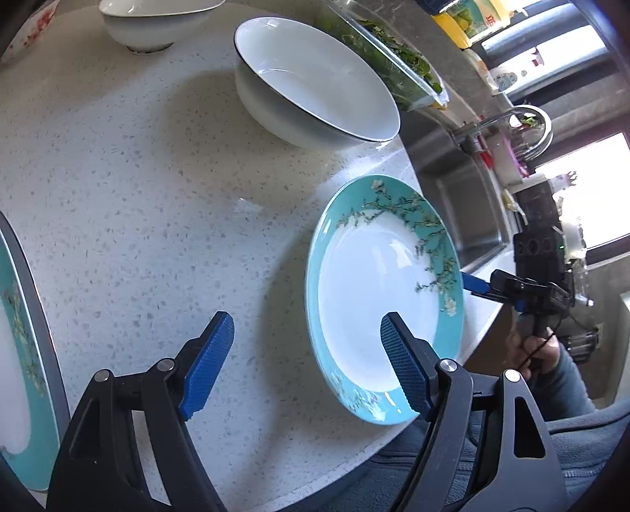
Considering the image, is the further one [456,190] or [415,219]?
[456,190]

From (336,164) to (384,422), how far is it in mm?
234

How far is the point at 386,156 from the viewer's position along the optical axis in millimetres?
286

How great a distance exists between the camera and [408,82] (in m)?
0.250

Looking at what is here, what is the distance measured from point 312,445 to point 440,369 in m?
0.142

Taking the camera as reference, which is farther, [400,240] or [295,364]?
[400,240]

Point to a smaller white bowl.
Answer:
[154,23]

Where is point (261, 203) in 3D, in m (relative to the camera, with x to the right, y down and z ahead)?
(-0.039, -0.041, 0.177)

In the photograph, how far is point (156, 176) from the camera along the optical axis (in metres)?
0.138

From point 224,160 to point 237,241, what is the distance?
0.068 m

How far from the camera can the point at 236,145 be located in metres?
0.176

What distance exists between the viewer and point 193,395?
0.209ft

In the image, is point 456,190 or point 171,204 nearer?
point 171,204

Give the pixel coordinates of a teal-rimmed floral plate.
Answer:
(377, 299)

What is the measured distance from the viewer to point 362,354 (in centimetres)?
18.0

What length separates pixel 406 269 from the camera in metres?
0.231

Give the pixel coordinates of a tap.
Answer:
(549, 128)

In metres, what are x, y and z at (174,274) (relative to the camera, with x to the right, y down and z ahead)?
(-0.088, 0.010, 0.134)

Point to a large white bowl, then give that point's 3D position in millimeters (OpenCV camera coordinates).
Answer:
(315, 86), at (2, -200, 229)

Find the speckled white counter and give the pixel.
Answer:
(157, 196)

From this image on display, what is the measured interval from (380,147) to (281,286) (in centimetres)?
23.1

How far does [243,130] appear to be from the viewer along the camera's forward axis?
0.182 m
